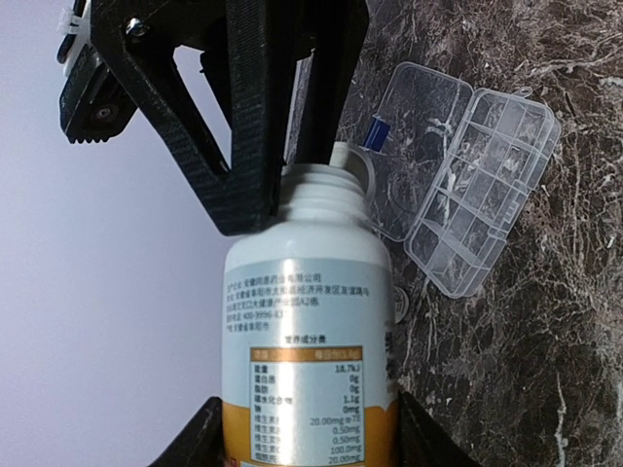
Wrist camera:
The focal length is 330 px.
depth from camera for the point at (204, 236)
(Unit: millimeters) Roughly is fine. 543 mm from the camera.
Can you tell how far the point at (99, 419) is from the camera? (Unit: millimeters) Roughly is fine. About 424 mm.
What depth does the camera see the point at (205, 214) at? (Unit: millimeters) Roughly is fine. Looks like 549 mm.
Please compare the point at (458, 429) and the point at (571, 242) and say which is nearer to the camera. The point at (571, 242) is nearer.
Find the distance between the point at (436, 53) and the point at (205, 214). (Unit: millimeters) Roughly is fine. Best guess: 430 mm.
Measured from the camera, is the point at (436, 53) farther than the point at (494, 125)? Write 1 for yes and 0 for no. 1
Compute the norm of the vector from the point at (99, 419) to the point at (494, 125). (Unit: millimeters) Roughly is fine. 646 mm or so.
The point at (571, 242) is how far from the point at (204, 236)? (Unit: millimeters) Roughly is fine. 510 mm
